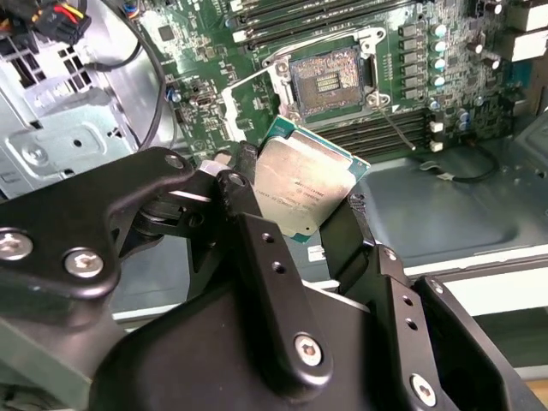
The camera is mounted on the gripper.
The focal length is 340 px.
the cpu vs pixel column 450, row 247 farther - Pixel column 450, row 247
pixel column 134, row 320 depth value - 25.5 cm
